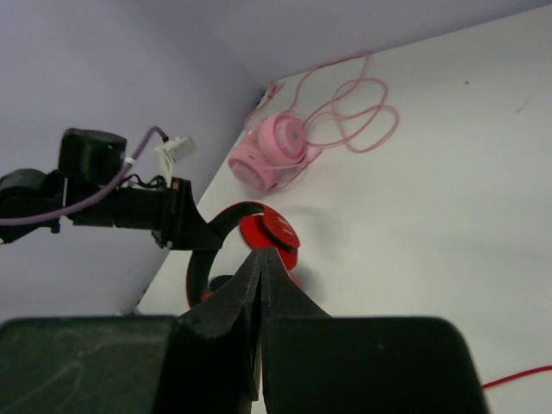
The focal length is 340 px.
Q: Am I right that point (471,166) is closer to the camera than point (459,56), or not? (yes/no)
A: Yes
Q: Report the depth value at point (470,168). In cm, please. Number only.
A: 41.9
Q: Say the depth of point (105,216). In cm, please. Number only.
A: 42.0
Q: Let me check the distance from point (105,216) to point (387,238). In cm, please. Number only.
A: 35.9
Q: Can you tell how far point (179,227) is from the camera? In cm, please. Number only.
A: 46.1
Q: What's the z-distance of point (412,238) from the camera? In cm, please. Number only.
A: 42.1
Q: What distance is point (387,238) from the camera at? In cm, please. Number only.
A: 44.6
